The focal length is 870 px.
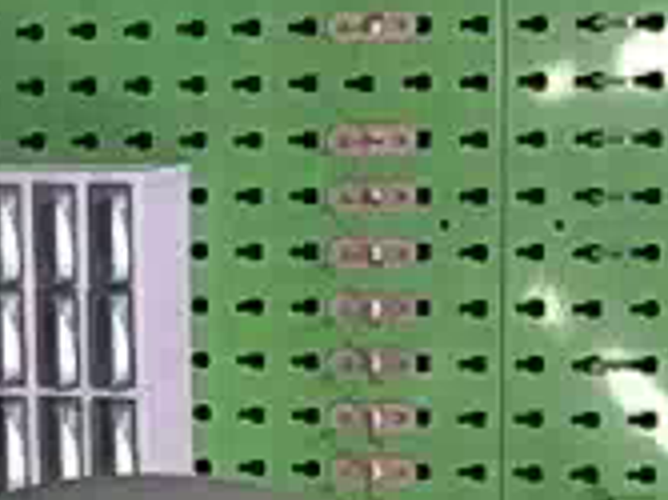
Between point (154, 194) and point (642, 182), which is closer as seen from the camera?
point (154, 194)

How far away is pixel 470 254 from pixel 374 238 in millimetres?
91

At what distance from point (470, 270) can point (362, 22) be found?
237mm

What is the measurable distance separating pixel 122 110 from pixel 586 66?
41.0 centimetres

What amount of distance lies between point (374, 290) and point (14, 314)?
0.999 ft

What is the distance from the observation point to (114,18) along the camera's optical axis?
0.755 m

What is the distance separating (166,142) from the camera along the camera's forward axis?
2.520 ft

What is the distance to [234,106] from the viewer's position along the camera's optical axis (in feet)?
2.493

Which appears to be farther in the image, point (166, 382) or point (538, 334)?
point (538, 334)

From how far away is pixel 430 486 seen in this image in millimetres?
798

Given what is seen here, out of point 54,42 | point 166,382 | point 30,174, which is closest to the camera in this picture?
point 30,174

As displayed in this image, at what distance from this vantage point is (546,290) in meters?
0.767

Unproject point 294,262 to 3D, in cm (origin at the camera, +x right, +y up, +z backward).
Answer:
(-3.6, -1.0, -77.6)

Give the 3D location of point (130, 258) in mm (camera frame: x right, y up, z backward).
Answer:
(-148, -5, -626)

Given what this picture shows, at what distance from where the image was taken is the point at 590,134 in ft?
2.527

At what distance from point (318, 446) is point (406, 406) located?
0.289ft

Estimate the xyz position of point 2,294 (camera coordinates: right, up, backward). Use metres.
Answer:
(-0.246, -0.032, -0.638)

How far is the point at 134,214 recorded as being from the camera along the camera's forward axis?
62.5 cm

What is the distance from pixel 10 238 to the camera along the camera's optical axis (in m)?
0.634

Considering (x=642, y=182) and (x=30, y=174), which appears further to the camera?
(x=642, y=182)

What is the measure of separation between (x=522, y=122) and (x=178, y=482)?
0.564 m

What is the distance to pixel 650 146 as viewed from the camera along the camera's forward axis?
0.744m

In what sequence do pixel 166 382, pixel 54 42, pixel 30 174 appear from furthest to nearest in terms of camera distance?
pixel 54 42
pixel 166 382
pixel 30 174
